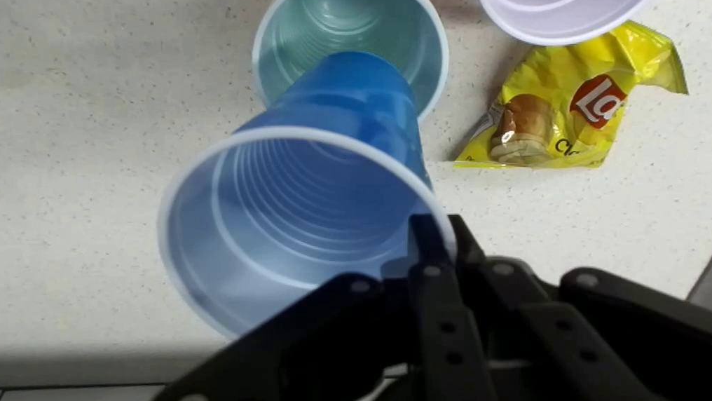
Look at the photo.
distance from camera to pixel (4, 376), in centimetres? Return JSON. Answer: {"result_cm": 62.0}
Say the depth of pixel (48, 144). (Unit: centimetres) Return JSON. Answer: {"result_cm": 40.3}
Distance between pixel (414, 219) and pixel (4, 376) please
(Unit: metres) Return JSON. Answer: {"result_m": 0.674}
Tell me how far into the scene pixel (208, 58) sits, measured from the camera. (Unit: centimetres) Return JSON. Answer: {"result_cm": 36.1}
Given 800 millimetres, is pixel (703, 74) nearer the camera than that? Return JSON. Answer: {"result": true}
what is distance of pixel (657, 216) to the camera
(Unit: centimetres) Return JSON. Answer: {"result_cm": 46.6}
